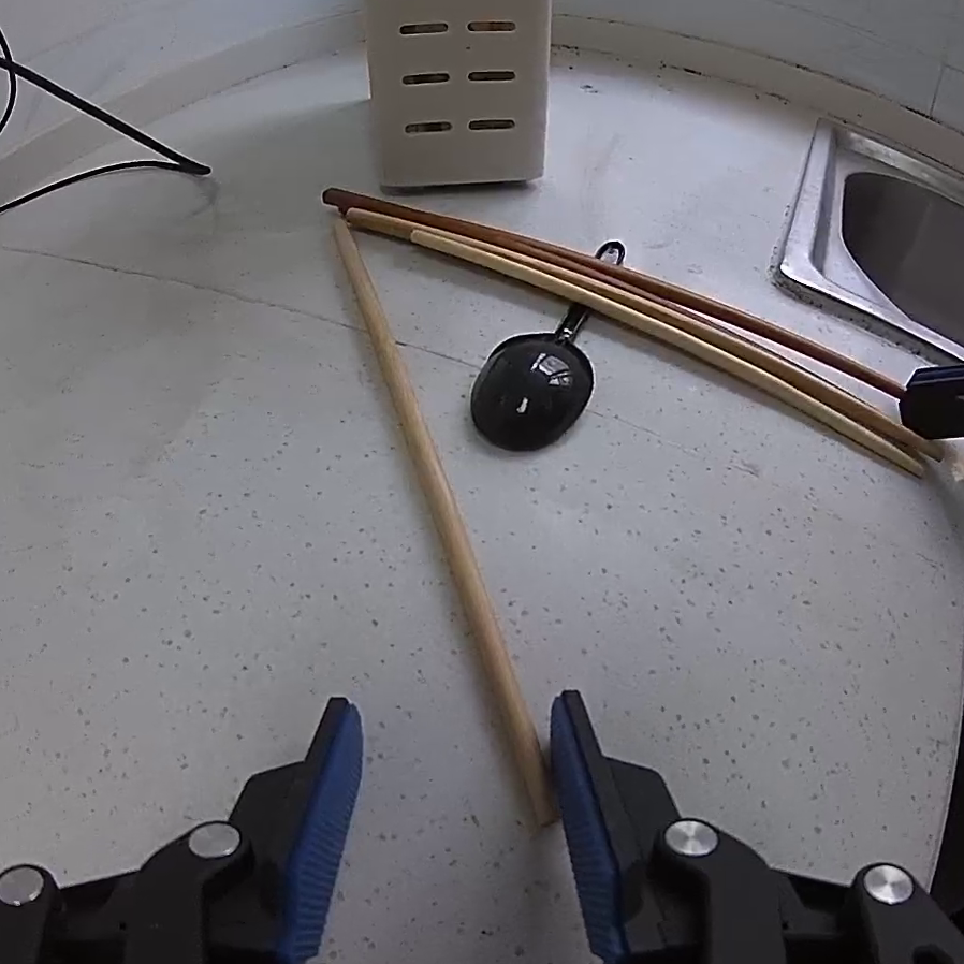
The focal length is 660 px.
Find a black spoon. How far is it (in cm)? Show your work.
Position in the image: (532, 383)
Opposite edges: (472, 420), (588, 360)
Apparent size = sqrt((588 - 472)^2 + (420 - 360)^2) = 131 px
Real size: about 3.6 cm
Depth = focal length * real size / apparent size = 660 * 3.6 / 131 = 18.1 cm
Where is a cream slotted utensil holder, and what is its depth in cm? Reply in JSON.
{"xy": [461, 24], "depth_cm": 20.0}
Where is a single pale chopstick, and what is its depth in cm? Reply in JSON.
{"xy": [428, 475], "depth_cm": 16.5}
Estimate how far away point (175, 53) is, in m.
0.380
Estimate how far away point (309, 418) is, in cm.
18.2
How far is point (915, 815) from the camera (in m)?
0.112
